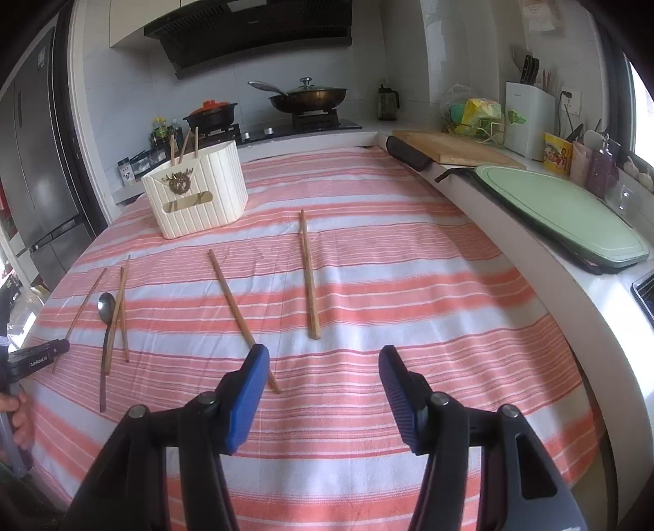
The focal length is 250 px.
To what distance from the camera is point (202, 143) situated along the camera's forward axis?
2.811ft

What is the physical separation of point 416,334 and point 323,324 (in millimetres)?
80

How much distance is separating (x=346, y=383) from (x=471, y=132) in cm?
83.8

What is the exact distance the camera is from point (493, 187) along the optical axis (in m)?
0.250

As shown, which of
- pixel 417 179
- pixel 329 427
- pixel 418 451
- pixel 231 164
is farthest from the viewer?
pixel 417 179

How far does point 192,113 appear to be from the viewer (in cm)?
77.4

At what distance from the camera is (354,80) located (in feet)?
3.205

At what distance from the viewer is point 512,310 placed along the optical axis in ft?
0.648

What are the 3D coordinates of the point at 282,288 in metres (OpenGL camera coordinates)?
(-0.042, -0.007, -0.260)

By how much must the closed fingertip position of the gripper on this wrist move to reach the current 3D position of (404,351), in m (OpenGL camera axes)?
(0.064, -0.018, -0.059)

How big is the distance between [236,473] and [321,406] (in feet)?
0.254

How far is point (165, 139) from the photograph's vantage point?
0.959 meters

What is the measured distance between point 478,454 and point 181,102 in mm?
1624

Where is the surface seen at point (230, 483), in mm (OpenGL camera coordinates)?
(-60, -131, -117)

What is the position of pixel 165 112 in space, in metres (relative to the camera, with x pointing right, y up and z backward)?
(-0.876, 0.945, -0.951)

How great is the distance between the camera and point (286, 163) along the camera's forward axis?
0.649 metres

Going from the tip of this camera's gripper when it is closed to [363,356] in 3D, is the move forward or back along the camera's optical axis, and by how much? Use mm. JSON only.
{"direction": "forward", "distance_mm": 59}

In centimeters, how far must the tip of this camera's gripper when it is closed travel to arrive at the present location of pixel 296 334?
8.8

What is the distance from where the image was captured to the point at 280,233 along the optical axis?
0.346 metres

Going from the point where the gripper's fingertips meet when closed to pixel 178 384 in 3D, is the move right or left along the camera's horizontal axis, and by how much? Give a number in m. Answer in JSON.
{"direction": "left", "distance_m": 0.125}

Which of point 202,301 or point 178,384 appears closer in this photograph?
point 178,384

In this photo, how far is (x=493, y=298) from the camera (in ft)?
0.697

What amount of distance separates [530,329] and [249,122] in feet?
4.612

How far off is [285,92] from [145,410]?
98.4cm

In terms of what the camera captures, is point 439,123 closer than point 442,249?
No

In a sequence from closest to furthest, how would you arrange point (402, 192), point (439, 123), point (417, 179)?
point (402, 192) < point (417, 179) < point (439, 123)

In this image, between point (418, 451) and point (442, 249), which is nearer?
point (418, 451)
